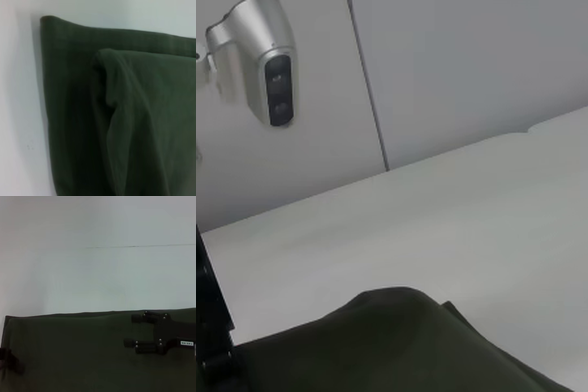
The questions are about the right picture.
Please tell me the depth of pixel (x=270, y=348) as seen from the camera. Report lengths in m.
About 0.477 m.
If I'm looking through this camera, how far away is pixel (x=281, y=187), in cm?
About 85.7 cm.
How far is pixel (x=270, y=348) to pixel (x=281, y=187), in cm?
About 39.6 cm.
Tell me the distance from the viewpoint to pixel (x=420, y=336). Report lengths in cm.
About 46.4 cm.
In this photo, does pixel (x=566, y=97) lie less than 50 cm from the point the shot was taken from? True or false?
False.
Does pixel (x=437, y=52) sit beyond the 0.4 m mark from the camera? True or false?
True.
